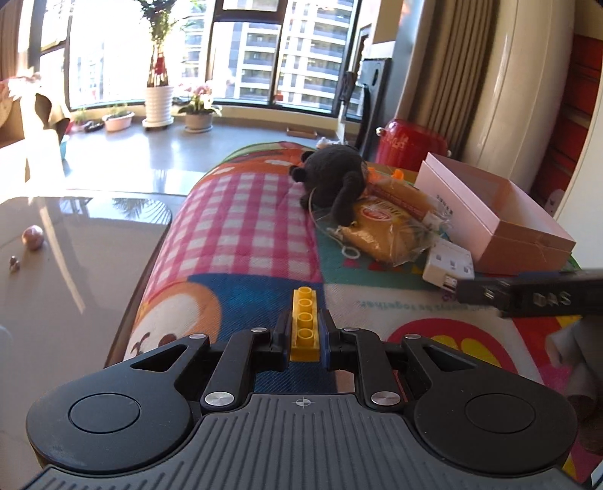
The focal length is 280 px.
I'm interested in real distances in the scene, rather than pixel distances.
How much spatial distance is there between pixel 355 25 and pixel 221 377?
2.97m

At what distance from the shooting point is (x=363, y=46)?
77.76 inches

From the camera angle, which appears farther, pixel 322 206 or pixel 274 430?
pixel 322 206

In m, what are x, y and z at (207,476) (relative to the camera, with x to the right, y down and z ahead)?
(-0.017, 0.040, 0.036)

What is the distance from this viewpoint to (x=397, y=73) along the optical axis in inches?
41.79

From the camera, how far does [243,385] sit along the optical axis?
0.219 feet

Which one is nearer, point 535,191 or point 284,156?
point 284,156

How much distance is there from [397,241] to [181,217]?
243 mm

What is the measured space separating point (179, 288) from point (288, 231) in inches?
4.71

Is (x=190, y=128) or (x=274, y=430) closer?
(x=274, y=430)

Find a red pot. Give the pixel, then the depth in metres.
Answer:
(410, 143), 0.896 metres

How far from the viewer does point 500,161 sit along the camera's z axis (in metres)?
0.84

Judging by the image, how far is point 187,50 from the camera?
7.033ft

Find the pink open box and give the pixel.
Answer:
(497, 215)

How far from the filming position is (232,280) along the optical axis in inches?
8.39

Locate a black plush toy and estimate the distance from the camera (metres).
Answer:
(335, 176), 0.276 metres

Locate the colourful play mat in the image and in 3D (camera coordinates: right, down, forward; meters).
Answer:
(241,225), at (-0.060, -0.023, 0.276)

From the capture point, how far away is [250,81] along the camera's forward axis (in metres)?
2.47

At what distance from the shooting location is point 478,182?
411 mm

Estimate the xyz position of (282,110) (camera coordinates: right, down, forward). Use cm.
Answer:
(-19.4, -134.7, 253.3)

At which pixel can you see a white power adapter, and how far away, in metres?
(449, 264), 0.234 metres

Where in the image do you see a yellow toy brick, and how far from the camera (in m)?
[304,324], 0.123 m

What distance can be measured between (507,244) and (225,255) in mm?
287
